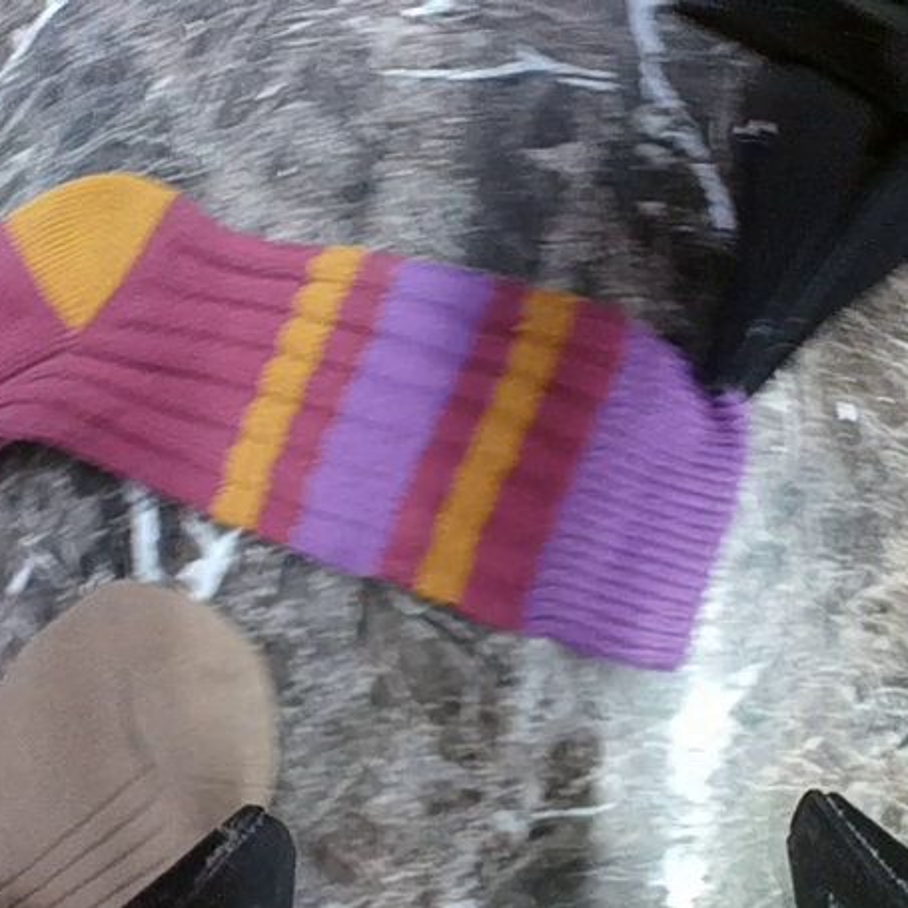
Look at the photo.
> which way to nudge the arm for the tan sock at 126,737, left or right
Left
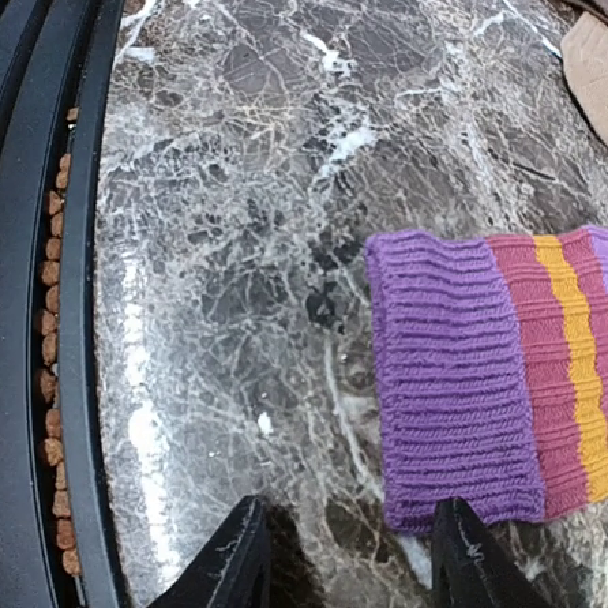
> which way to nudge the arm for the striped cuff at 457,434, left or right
Right
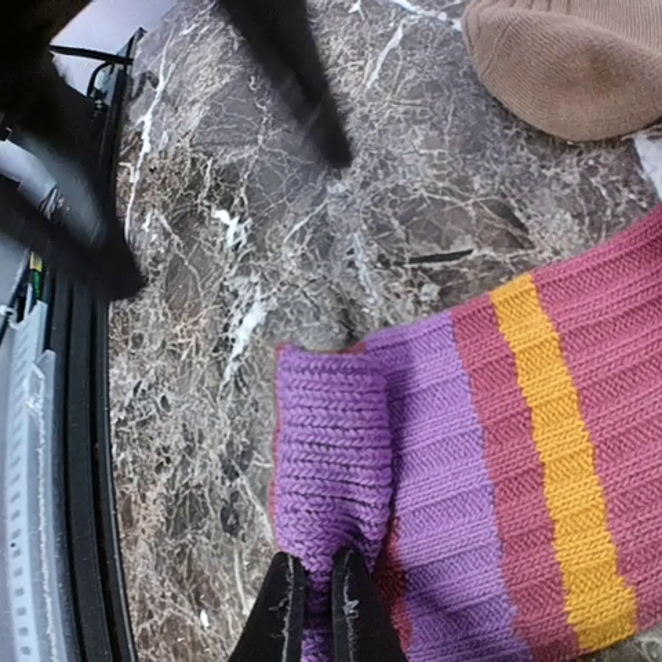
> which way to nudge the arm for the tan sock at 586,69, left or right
Right
